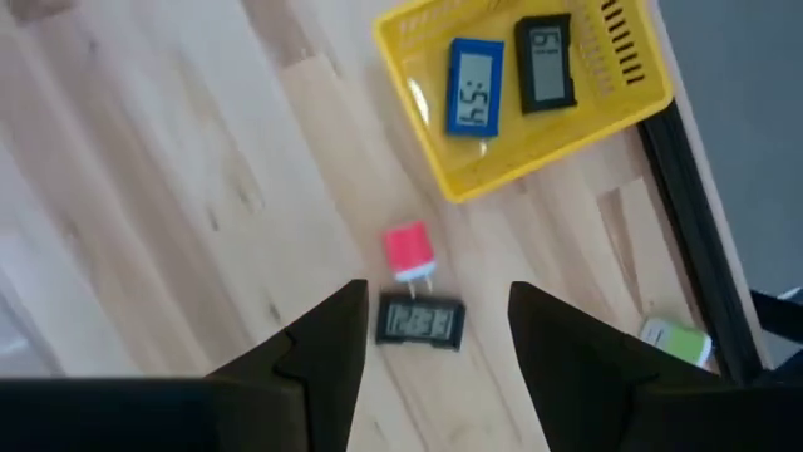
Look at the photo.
Query: Compute the real length of the small blue clock at (474, 58). (in centimetres)
Result: 6.1 cm, roughly.
Query: How wide must the gripper open to fit around the small blue clock at (474, 58), in centimetres?
Result: The small blue clock at (474, 58): about 3.5 cm.
